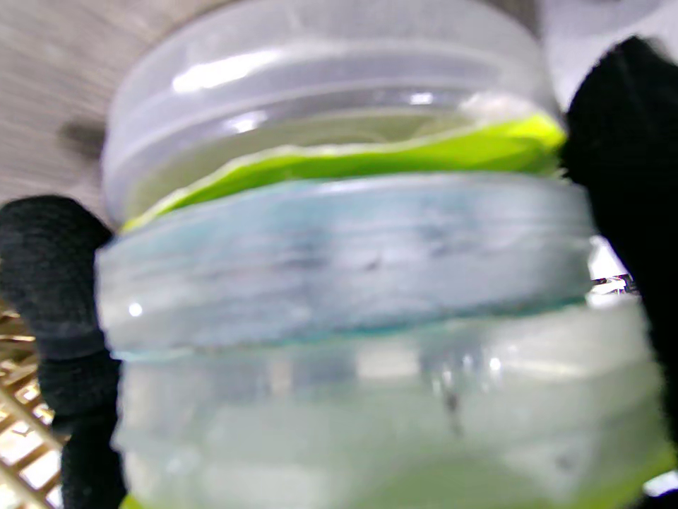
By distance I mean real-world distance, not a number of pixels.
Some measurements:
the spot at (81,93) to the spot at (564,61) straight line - 86 millimeters
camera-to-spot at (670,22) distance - 72 millimeters
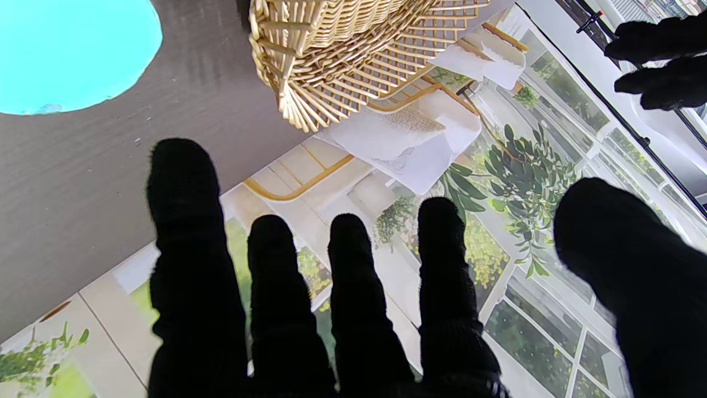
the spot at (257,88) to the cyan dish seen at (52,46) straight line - 205 millimeters
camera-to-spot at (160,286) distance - 80 millimeters
